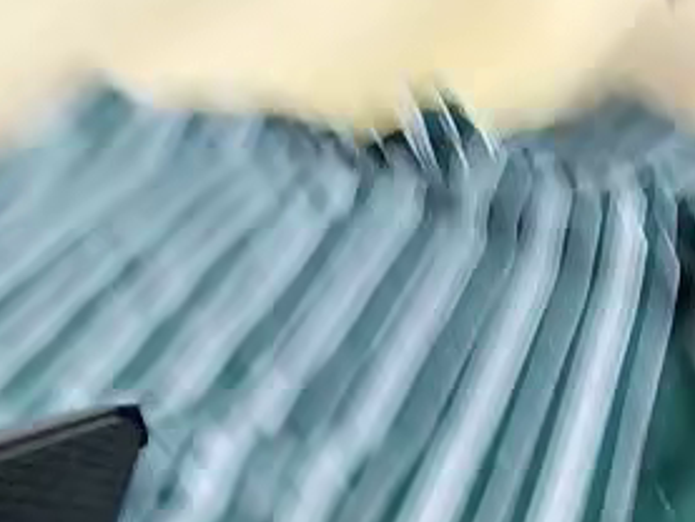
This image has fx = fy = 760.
- farther from camera (pixel x=68, y=299 vs pixel x=425, y=144): pixel x=425, y=144
- farther of pixel x=269, y=237 and pixel x=63, y=498: pixel x=269, y=237
- measured depth of pixel x=259, y=164: 34 cm
- camera depth of pixel x=693, y=156: 33 cm
- camera-to-pixel x=477, y=239 distance: 30 cm
